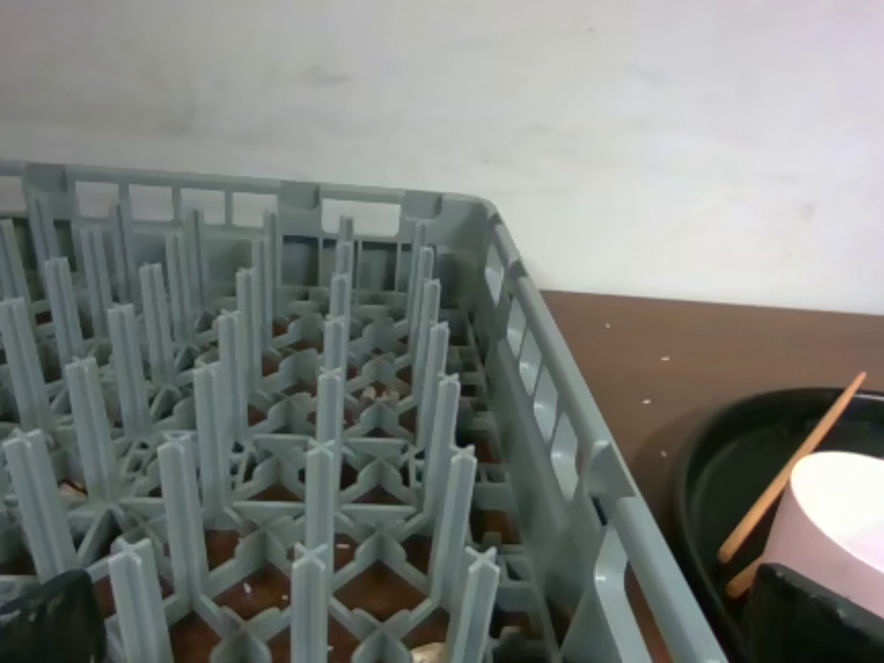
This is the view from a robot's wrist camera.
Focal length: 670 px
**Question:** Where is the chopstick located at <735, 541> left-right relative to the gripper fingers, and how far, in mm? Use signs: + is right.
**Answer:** +161

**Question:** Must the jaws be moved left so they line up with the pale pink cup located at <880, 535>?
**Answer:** no

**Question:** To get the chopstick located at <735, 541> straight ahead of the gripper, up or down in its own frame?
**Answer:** down

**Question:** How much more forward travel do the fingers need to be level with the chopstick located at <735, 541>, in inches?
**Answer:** 8.0

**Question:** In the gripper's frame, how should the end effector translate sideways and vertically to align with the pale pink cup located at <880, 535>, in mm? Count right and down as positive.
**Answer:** [+193, +115]

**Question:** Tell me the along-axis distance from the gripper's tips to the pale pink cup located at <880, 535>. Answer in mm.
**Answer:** 151

